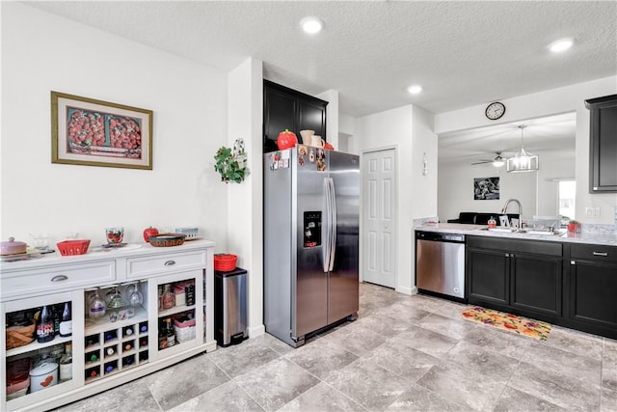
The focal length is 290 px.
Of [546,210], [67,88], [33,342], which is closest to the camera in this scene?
[33,342]

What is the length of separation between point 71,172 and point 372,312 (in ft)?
10.8

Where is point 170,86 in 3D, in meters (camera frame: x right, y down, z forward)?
(-1.32, -1.14, 2.81)

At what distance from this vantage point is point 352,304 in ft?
10.6

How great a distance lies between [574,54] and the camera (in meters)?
2.72

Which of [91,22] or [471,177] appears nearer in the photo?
[91,22]

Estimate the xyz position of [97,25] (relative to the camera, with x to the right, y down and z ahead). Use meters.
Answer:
(-1.68, -1.44, 2.35)

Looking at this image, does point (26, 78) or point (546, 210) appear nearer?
point (26, 78)

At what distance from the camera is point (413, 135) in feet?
13.8

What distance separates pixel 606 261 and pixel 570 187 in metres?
6.56

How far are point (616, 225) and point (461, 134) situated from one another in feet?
9.50

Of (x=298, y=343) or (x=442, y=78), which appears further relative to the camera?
(x=442, y=78)

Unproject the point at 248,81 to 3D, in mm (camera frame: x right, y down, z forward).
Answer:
(-593, -1224, 2900)

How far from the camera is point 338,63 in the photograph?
2.97 meters

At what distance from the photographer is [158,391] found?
6.73 feet

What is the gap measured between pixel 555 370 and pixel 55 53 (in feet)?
14.9

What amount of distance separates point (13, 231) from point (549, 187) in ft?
34.5

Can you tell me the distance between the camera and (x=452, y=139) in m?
5.95

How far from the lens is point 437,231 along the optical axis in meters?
4.00

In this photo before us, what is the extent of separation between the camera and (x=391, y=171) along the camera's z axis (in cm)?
444

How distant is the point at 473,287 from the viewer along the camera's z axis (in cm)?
370

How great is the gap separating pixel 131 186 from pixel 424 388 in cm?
282

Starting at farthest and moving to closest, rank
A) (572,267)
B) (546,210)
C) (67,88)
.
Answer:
(546,210)
(572,267)
(67,88)
